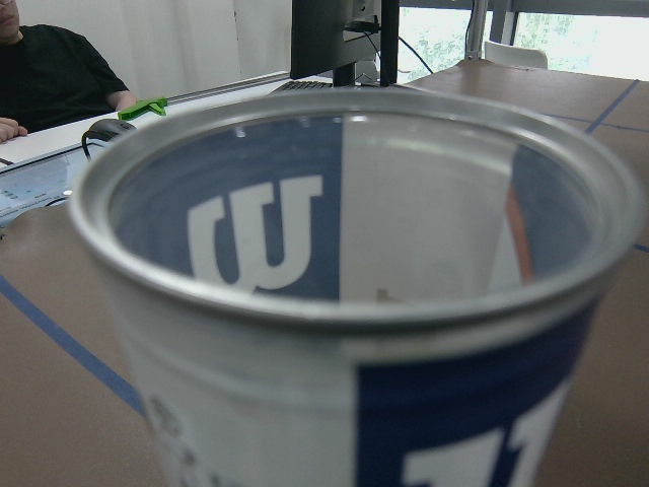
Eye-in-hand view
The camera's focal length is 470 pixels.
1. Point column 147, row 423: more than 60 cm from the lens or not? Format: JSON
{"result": false}
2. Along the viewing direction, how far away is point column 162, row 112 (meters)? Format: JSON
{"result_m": 1.220}
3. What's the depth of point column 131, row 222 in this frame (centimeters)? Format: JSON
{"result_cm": 13.5}
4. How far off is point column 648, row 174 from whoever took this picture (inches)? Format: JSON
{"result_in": 23.3}
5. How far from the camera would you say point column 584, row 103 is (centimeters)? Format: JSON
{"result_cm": 87.3}
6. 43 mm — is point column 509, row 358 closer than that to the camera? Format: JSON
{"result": false}
